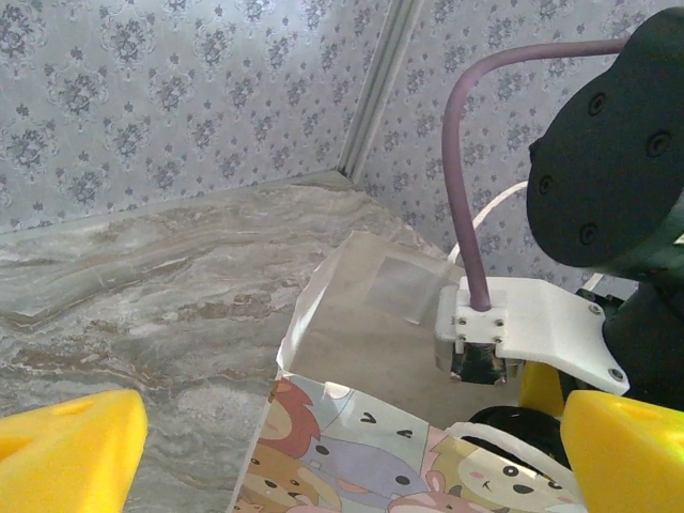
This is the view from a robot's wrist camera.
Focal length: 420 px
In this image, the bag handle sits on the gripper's right.
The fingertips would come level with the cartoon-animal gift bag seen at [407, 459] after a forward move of 1.9 in.
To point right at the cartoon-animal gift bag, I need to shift 0.9 in to the right and 3.0 in down.
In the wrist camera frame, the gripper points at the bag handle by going down.
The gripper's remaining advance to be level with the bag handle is 1.6 in.
